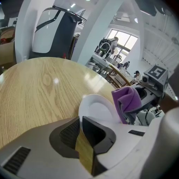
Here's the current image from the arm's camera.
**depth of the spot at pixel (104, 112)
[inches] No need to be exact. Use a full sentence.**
The camera sees the spot at pixel (104, 112) at a depth of 6 inches.

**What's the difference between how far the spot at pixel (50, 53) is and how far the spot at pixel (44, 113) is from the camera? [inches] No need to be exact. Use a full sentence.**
Behind the spot at pixel (44, 113), at a greater camera distance, sits the spot at pixel (50, 53), by 19 inches.

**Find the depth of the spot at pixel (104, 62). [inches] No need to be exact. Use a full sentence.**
The spot at pixel (104, 62) sits 25 inches from the camera.

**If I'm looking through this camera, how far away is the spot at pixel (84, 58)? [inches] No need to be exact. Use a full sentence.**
The camera is separated from the spot at pixel (84, 58) by 25 inches.

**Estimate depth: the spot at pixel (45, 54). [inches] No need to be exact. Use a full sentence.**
Relative to the camera, the spot at pixel (45, 54) sits at a depth of 20 inches.

